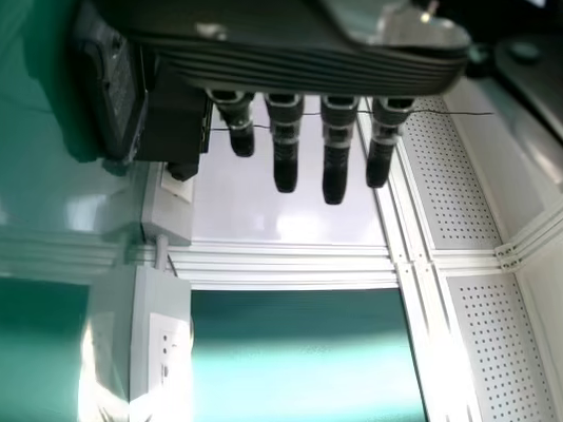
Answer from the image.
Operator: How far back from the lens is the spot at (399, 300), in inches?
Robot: Close to 27.8 in.
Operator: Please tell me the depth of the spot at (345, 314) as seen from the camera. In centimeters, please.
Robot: Depth: 66.9 cm.
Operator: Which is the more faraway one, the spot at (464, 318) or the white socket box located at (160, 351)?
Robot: The spot at (464, 318) is the more distant one.
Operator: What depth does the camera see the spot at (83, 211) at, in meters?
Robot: The depth is 0.269 m.
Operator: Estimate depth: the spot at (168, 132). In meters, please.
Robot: Somewhere near 0.446 m.
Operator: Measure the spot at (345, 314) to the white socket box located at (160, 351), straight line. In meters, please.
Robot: That's roughly 0.308 m.
